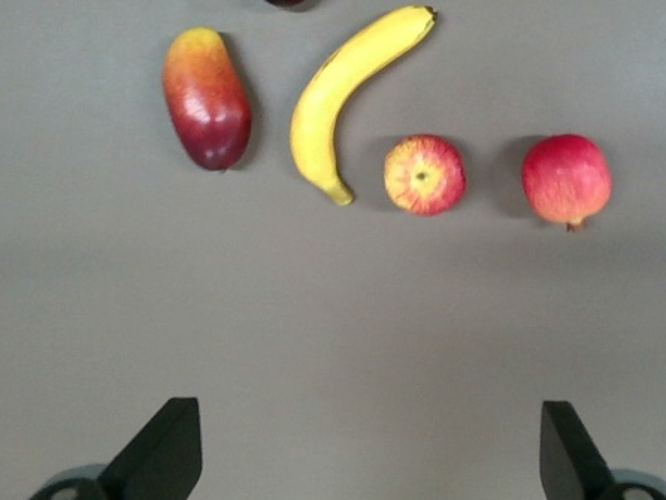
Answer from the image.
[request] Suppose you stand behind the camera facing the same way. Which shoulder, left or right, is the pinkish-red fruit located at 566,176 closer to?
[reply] Right.
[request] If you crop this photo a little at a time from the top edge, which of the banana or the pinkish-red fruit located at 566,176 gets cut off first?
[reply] The banana.
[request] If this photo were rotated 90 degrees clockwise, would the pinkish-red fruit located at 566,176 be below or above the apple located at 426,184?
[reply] Below.
